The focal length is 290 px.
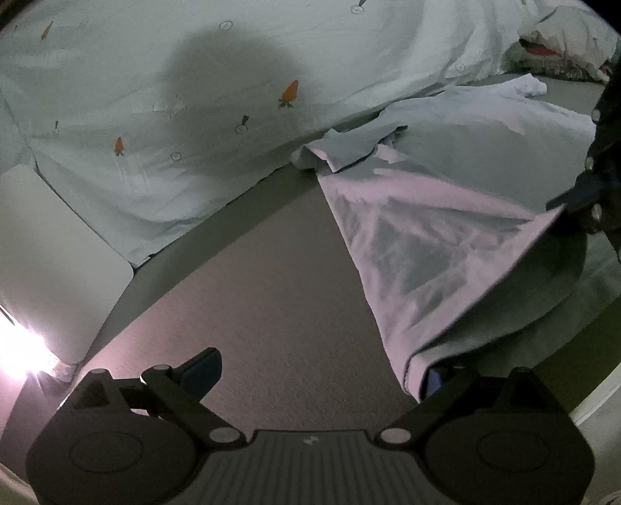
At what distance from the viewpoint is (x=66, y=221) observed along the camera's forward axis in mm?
502

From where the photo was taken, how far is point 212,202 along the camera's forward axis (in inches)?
25.70

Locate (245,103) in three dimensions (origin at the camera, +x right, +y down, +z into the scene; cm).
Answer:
(-14.4, -36.3, 53.5)

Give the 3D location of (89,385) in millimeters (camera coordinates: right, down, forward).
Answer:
(-74, 37, 69)

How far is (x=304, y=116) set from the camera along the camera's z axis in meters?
0.57

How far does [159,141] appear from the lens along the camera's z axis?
546mm

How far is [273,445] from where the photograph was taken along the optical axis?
56 millimetres

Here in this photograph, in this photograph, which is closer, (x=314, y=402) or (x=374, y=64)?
(x=314, y=402)

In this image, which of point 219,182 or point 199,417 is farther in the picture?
point 219,182

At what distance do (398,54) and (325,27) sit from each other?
0.596ft

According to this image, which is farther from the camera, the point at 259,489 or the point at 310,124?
the point at 310,124

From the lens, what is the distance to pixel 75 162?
1.669ft

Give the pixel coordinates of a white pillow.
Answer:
(46, 253)

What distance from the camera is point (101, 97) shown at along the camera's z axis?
434 mm

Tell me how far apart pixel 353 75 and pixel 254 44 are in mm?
227

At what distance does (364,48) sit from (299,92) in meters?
0.18

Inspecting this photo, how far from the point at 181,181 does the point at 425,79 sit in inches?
25.45

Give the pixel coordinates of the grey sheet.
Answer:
(252, 291)

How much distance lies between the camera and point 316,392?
0.587 feet

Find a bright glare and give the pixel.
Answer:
(15,357)
